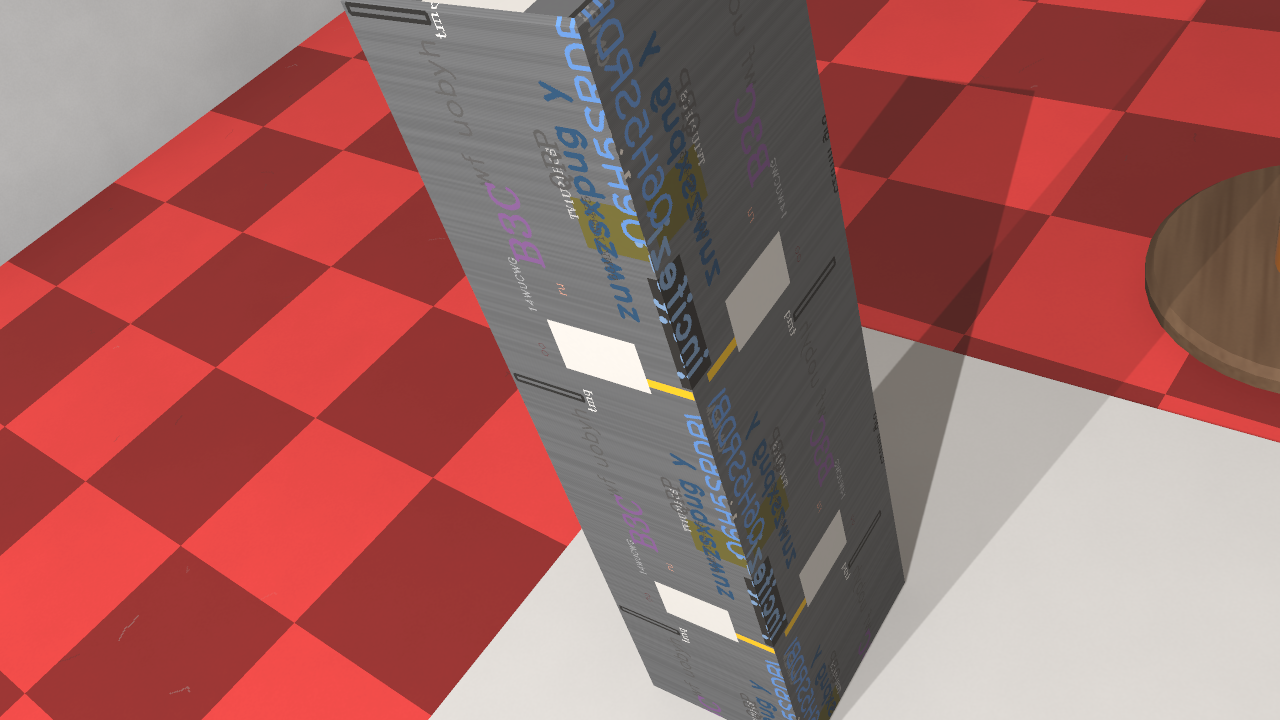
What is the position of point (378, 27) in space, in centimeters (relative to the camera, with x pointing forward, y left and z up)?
(15.9, 3.4, 4.3)

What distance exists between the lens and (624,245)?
16.3cm

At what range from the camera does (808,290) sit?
0.202 m

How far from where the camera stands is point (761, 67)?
0.567 ft

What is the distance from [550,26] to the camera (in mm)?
140

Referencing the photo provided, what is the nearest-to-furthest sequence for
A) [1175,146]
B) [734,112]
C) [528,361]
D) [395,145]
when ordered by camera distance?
[734,112] → [528,361] → [1175,146] → [395,145]

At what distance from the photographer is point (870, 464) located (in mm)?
244

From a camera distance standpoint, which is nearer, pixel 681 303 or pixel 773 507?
pixel 681 303

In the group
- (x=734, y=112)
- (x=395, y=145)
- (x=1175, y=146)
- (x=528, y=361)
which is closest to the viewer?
(x=734, y=112)

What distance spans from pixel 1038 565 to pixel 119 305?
1.105 ft

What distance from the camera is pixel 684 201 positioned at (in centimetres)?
16.5

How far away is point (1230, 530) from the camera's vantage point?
269 millimetres

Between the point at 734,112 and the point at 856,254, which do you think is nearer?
the point at 734,112

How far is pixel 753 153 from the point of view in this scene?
0.177 meters

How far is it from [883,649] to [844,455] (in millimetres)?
61

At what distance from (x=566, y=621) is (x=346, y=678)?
5.7 centimetres

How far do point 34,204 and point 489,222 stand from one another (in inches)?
15.32

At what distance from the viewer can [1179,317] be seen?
307 millimetres

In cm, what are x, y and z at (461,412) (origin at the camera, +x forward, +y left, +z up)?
(36.0, 5.3, -1.6)

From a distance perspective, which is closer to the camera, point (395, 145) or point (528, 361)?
point (528, 361)

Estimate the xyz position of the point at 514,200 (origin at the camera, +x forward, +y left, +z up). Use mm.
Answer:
(170, 18, 22)

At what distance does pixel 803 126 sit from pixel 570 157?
0.048 m

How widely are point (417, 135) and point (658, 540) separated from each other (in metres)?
0.088
